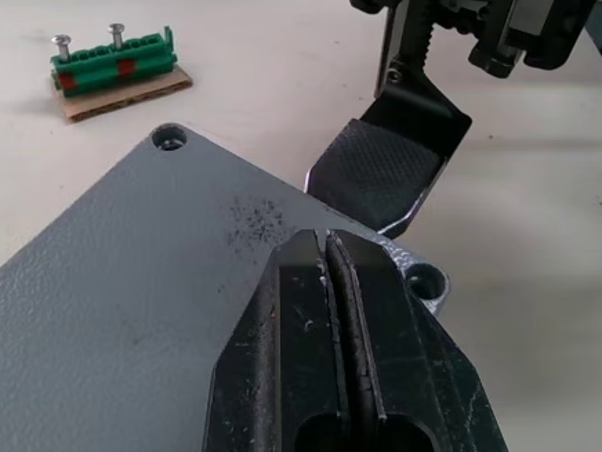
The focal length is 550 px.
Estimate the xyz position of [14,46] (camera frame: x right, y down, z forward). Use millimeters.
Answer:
(-119, -74, 216)

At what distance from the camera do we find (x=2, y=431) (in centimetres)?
8.5

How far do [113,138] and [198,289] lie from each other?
0.111 m

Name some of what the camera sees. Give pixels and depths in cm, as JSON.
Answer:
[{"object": "lid", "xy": [118, 331], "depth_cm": 9.7}]

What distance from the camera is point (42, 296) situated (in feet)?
0.321

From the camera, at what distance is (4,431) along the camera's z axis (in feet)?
0.279

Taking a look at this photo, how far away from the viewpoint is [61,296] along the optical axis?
9.8cm

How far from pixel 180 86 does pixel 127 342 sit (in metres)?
0.141

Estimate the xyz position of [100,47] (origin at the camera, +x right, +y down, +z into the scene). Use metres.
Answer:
(-0.076, -0.068, 0.200)

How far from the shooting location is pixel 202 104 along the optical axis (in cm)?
21.0

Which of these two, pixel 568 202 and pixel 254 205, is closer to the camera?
pixel 254 205

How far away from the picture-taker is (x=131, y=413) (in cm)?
9.0

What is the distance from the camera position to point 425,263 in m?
0.111

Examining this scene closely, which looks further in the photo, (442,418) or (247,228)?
(247,228)

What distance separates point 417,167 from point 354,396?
0.303 ft

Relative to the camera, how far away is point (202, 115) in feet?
0.678

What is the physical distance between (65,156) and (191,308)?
11.2 centimetres

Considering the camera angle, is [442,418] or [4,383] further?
[4,383]
